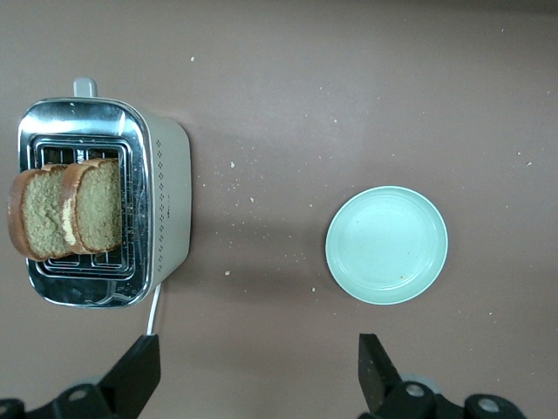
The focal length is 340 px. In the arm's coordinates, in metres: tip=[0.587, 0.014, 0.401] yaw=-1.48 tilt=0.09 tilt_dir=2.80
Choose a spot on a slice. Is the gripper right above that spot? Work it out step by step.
Slice: pixel (33, 207)
Spot straight below the gripper: (285, 208)
Offset right in the picture ≈ -0.258 m
Offset up in the picture ≈ 0.040 m
Picture right, in the arm's axes = (cos(yaw), sin(yaw)) = (cos(-1.48), sin(-1.48)) = (0.091, -0.996)
Picture up, in the arm's axes = (-sin(yaw), cos(yaw)) = (0.996, 0.091)
Move = offset right × picture right + offset up × picture up = -0.258 × (0.091, -0.996) + 0.040 × (0.996, 0.091) = (0.016, 0.261) m
Target = tip + move = (0.587, 0.014) + (0.016, 0.261) = (0.603, 0.275) m
Length of the move = √(0.016² + 0.261²) = 0.261 m
Lined up (within 0.02 m)? 0.261 ≥ 0.02, so no
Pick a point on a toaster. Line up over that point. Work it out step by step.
Toaster: pixel (78, 128)
Spot straight below the gripper: (285, 208)
Offset right in the picture ≈ -0.223 m
Offset up in the picture ≈ 0.123 m
Picture right, in the arm's axes = (cos(yaw), sin(yaw)) = (cos(-1.48), sin(-1.48)) = (0.091, -0.996)
Picture up, in the arm's axes = (-sin(yaw), cos(yaw)) = (0.996, 0.091)
Move = offset right × picture right + offset up × picture up = -0.223 × (0.091, -0.996) + 0.123 × (0.996, 0.091) = (0.102, 0.233) m
Target = tip + move = (0.587, 0.014) + (0.102, 0.233) = (0.689, 0.247) m
Length of the move = √(0.102² + 0.233²) = 0.254 m
Lined up to begin with (within 0.02 m)? 0.254 ≥ 0.02, so no
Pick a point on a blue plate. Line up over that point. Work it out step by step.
Blue plate: pixel (386, 242)
Spot straight below the gripper: (285, 208)
Offset right in the picture ≈ 0.170 m
Offset up in the picture ≈ -0.060 m
Picture right, in the arm's axes = (cos(yaw), sin(yaw)) = (cos(-1.48), sin(-1.48)) = (0.091, -0.996)
Picture up, in the arm's axes = (-sin(yaw), cos(yaw)) = (0.996, 0.091)
Move = offset right × picture right + offset up × picture up = 0.170 × (0.091, -0.996) + (-0.060) × (0.996, 0.091) = (-0.044, -0.175) m
Target = tip + move = (0.587, 0.014) + (-0.044, -0.175) = (0.543, -0.161) m
Length of the move = √((-0.044)² + (-0.175)²) = 0.180 m
Lined up to begin with (within 0.02 m)? 0.180 ≥ 0.02, so no
